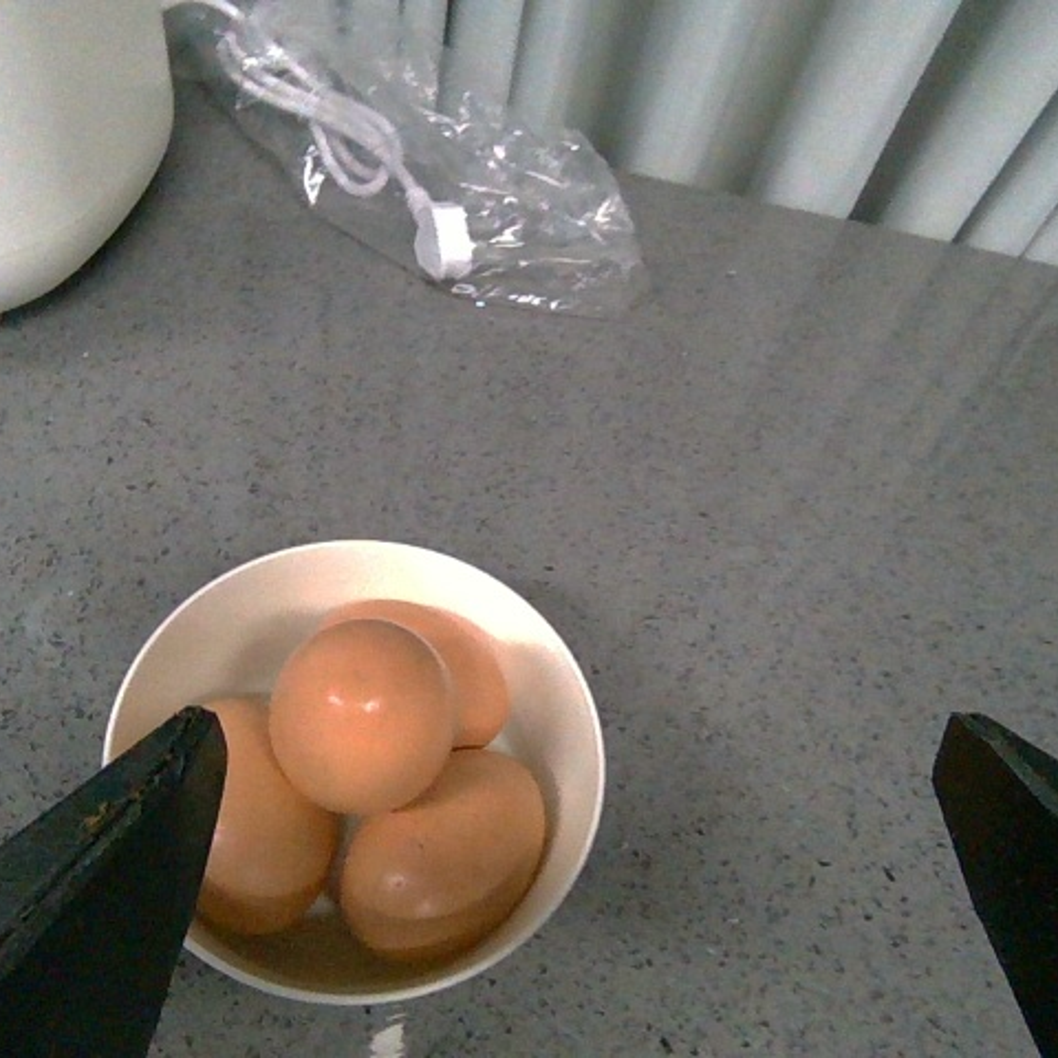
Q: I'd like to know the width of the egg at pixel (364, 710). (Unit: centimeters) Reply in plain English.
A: The span of the egg at pixel (364, 710) from edge to edge is 3.9 cm.
